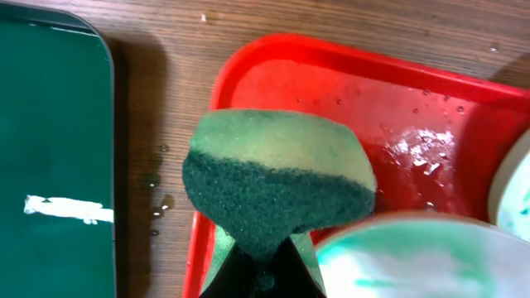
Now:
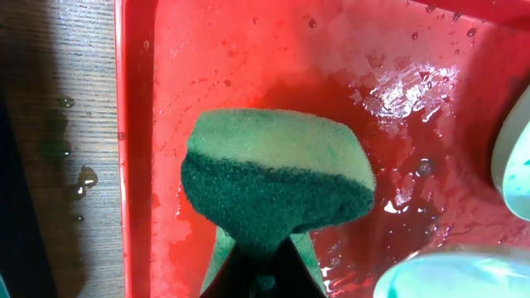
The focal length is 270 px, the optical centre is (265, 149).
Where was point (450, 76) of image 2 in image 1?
[446, 140]
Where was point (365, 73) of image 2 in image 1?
[378, 136]
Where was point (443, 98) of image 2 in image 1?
[441, 156]
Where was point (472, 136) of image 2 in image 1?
[469, 187]
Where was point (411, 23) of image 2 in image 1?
[412, 102]
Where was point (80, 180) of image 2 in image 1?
[162, 203]
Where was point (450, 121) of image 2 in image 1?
[449, 174]
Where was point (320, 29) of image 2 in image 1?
[344, 106]
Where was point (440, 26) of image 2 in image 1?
[435, 104]
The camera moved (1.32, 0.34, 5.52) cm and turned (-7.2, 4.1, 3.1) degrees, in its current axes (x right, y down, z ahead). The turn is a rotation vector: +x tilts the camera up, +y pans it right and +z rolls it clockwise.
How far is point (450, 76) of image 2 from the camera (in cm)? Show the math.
Match in image 1: (446, 140)
Lens distortion: small
Corrected for the turn = (446, 140) rotated by (7.2, -4.1, -3.1) degrees = (420, 98)
Disparity in x = 420 - 450 = -30 px
Pixels from centre = 420 - 265 = 155 px
Depth = (focal length * move right - pixels from centre * move ahead) / disparity = (270 * 1.32 - 155 * 5.52) / (-30) = (356.4 - 855.6) / (-30) = -499.2 / (-30) = 16.6 cm
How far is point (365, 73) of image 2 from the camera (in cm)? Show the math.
Match in image 1: (378, 136)
Lens distortion: small
Corrected for the turn = (378, 136) rotated by (7.2, -4.1, -3.1) degrees = (356, 97)
Disparity in y = 97 - 73 = 24 px
Pixels from centre = 97 - 149 = -52 px
Depth = (focal length * move down - pixels from centre * move ahead) / disparity = (270 * 0.34 - (-52) * 5.52) / 24 = (91.8 - (-287.04)) / 24 = 378.84 / 24 = 15.8 cm
